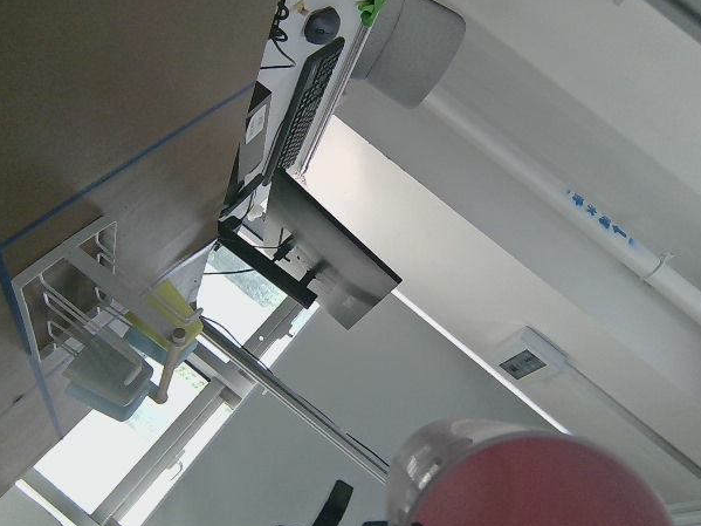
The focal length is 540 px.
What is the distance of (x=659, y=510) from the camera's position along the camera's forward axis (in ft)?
0.702

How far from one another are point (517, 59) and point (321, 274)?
1810 mm

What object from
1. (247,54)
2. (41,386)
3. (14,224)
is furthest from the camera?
(41,386)

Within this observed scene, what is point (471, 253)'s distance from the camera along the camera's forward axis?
97.61 inches

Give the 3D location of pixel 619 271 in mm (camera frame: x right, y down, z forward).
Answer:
(1238, 38, 2495)

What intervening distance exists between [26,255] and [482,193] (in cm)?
211.3

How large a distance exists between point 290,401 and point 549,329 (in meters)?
1.596

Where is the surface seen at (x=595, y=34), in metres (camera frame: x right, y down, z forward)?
(1.030, -0.962, 2.276)

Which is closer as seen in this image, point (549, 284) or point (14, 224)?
point (14, 224)

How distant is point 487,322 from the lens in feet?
8.970

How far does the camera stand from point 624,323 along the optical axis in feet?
7.799

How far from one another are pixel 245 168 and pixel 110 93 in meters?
0.588

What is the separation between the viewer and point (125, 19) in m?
0.456

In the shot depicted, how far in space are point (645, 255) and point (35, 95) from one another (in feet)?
8.234

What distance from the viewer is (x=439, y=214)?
2.433 metres

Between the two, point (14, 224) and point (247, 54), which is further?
point (247, 54)

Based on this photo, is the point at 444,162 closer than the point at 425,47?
No

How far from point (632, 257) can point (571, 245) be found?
257 mm

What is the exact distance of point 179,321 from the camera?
669 millimetres

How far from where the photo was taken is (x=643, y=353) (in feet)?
7.679

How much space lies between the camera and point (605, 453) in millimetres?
215

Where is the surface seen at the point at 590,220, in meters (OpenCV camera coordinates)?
(1.062, -0.187, 2.402)

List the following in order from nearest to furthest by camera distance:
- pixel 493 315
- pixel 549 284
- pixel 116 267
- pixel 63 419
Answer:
1. pixel 116 267
2. pixel 63 419
3. pixel 549 284
4. pixel 493 315
